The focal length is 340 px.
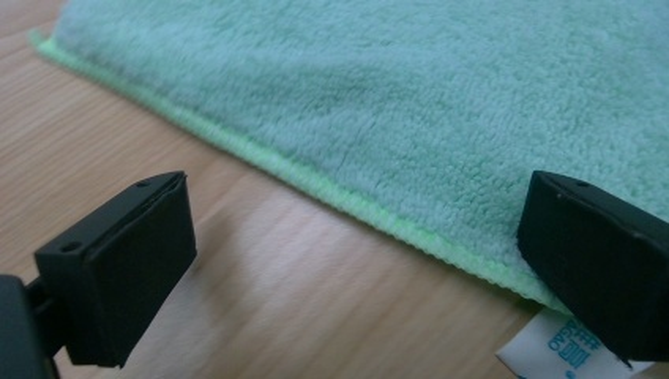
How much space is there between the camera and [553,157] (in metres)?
0.093

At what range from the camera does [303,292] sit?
0.096 metres

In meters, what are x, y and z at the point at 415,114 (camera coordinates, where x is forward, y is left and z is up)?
(0.098, -0.023, 0.021)

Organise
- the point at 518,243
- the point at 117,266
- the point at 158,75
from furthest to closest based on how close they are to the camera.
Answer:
1. the point at 158,75
2. the point at 518,243
3. the point at 117,266

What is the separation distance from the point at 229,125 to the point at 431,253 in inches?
2.72

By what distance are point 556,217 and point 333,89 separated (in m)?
0.066

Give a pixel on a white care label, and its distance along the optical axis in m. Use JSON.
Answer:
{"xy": [554, 352], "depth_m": 0.084}

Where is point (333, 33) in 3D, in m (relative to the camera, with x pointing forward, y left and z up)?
(0.112, 0.000, 0.051)

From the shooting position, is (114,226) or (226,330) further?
(226,330)

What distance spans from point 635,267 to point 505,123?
4.9 cm

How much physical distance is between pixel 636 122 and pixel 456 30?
5.8 centimetres

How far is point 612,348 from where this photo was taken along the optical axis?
6.4 cm

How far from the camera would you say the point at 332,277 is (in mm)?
98

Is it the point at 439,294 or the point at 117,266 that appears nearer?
the point at 117,266

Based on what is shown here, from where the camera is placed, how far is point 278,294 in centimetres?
9.6

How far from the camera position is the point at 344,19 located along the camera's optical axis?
11.5 cm

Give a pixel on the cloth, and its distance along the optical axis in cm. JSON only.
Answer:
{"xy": [379, 103], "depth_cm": 9.9}

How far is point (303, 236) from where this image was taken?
0.102 m

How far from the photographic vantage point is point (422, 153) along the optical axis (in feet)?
0.308
